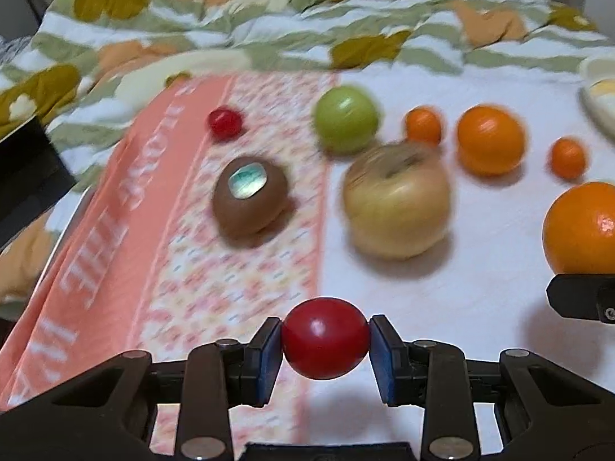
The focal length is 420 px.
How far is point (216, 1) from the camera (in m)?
0.994
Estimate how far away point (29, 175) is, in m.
0.670
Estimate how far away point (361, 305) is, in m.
0.251
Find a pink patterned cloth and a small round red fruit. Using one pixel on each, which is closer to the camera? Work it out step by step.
Pink patterned cloth: at (148, 245), depth ≈ 29.1 cm
Small round red fruit: at (325, 337), depth ≈ 13.8 cm
Compare the depths: 13.8 < 29.1
Closer: small round red fruit
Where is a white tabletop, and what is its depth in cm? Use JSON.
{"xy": [470, 290], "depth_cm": 25.3}
